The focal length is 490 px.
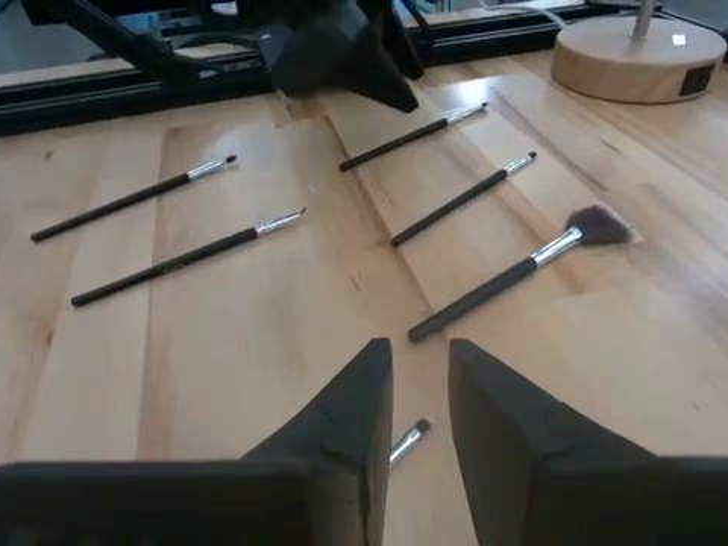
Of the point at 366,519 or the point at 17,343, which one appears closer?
the point at 366,519

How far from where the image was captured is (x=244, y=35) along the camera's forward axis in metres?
0.55

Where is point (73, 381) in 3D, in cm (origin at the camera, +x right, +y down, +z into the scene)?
(-13.1, 4.9, 22.4)

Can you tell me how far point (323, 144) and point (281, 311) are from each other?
0.18m

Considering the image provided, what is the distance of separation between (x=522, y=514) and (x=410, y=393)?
0.462 feet

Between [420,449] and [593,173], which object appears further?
[593,173]

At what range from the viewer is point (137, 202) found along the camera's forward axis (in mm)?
335

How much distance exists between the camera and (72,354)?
237 mm

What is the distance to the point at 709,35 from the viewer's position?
1.384 ft

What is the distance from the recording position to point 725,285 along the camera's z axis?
9.48 inches

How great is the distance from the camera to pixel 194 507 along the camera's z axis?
0.116 ft

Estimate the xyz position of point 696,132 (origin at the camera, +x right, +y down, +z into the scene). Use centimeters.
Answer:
(25.1, -10.6, 36.1)

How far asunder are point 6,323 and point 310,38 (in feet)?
0.72

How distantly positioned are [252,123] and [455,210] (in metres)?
0.21

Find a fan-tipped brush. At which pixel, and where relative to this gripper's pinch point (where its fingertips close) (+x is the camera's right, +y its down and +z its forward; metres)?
(517, 273), offset (0.066, -0.019, 0.144)

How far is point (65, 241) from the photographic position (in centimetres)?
30.7

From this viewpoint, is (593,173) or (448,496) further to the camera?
(593,173)

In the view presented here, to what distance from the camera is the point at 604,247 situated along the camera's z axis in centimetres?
26.9
